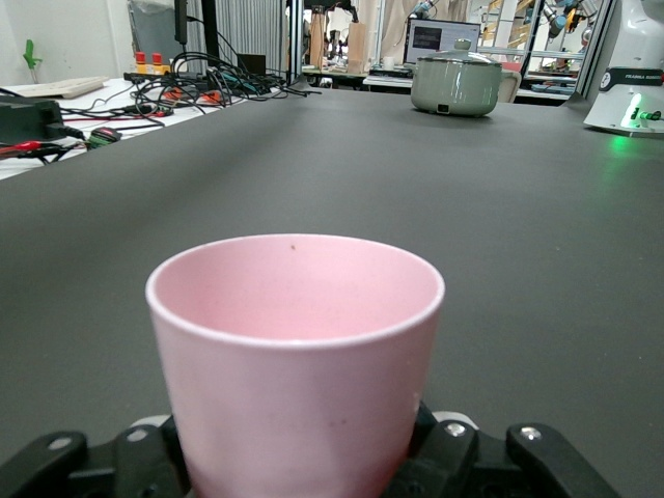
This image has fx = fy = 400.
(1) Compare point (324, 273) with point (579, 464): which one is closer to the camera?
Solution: Point (579, 464), it seems.
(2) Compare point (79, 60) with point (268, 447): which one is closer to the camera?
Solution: Point (268, 447), it seems.
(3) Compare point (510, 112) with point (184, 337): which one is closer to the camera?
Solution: Point (184, 337), it seems.
